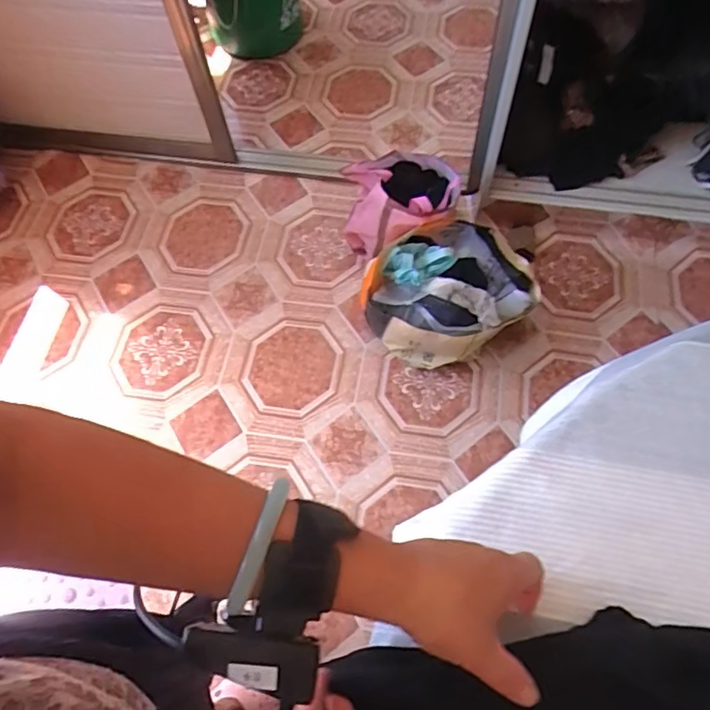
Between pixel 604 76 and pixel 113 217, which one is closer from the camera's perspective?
pixel 604 76

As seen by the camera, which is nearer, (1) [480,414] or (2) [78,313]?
(1) [480,414]

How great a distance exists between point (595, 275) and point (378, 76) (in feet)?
2.820

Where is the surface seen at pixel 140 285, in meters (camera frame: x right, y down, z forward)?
(-0.535, -0.174, 1.392)

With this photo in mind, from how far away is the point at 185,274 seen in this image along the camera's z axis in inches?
55.10

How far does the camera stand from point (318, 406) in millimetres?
1237

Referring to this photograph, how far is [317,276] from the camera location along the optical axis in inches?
54.75

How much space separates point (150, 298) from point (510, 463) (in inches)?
44.77

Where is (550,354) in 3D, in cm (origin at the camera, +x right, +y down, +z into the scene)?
(44.6, -0.1, 126.8)

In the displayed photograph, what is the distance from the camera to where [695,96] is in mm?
1333

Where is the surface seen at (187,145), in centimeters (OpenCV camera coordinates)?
(-44.2, -55.2, 147.0)

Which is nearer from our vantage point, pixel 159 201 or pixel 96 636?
pixel 96 636

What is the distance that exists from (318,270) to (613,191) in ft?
2.456

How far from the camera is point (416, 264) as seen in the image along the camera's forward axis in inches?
44.12

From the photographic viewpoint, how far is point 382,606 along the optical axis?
28.1 centimetres

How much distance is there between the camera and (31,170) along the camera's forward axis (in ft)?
5.059

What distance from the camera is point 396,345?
45.74 inches

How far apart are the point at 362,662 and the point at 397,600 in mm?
116

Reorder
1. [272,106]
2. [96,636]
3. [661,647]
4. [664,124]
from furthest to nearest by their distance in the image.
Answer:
[272,106] → [664,124] → [96,636] → [661,647]

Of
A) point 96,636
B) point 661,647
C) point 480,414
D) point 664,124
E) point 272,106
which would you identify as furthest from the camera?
point 272,106

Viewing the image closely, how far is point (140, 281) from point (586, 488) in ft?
4.066

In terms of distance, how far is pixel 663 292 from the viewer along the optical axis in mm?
1303

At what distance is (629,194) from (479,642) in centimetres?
133.2
